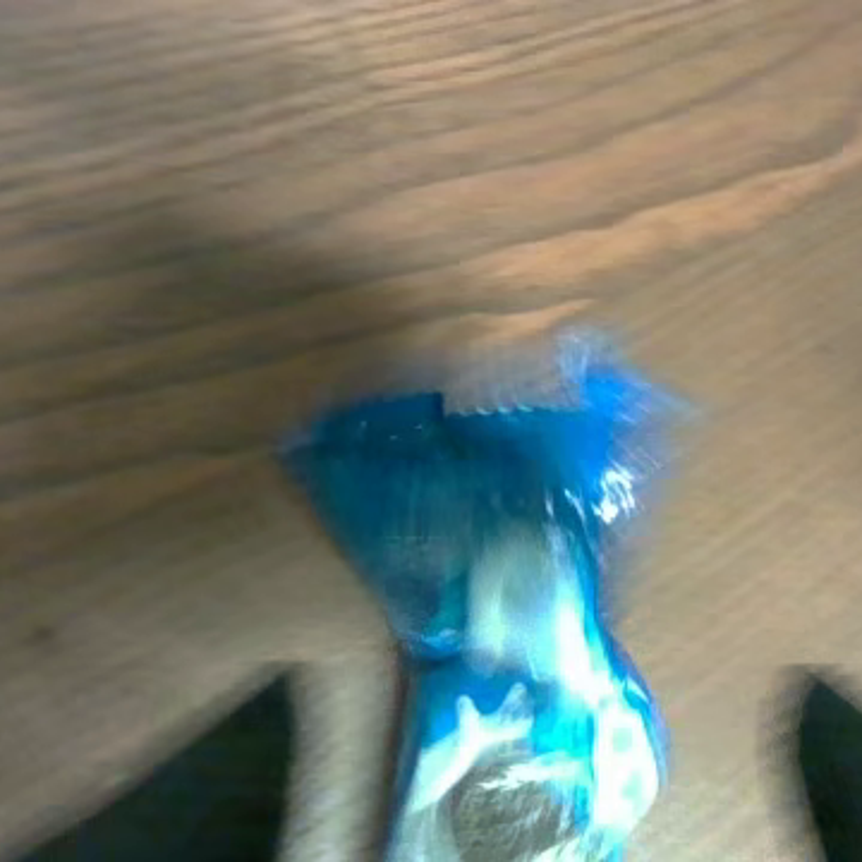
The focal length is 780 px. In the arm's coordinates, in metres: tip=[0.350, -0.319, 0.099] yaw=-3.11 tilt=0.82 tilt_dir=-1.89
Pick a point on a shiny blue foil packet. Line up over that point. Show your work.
Shiny blue foil packet: at (475, 492)
Spot straight below the gripper: (383, 687)
Error right in the picture ≈ 0.013 m
Error up in the picture ≈ 0.044 m
Picture right, in the arm's axes = (cos(yaw), sin(yaw)) = (cos(-3.11), sin(-3.11)) = (-1.000, -0.032)
Picture up, in the arm's axes = (-sin(yaw), cos(yaw)) = (0.032, -1.000)
Move = error right * picture right + error up * picture up = 0.013 * (-1.000, -0.032) + 0.044 * (0.032, -1.000) = (-0.012, -0.044) m
New position = tip + move = (0.350, -0.319) + (-0.012, -0.044) = (0.338, -0.363) m
Distance to move = sqrt((-0.012)^2 + (-0.044)^2) = 0.046 m
Lined up before moving (within 0.02 m)? 0.046 >= 0.02, so no
